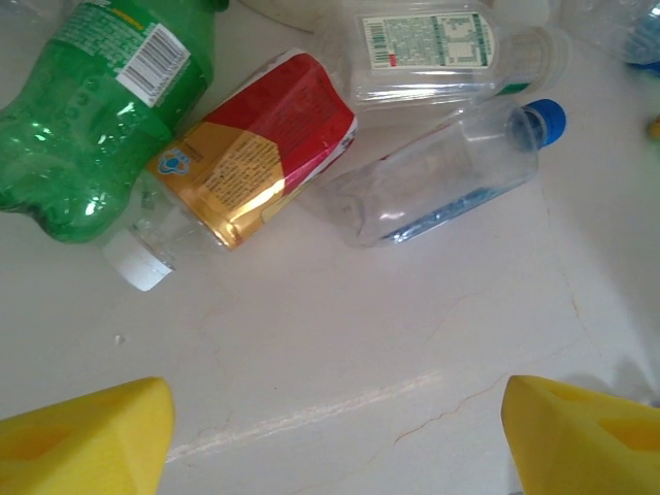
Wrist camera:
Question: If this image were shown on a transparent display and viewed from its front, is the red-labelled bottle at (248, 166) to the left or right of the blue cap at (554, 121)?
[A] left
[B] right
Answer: A

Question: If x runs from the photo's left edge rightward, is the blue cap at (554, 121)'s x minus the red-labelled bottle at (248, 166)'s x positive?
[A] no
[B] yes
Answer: B

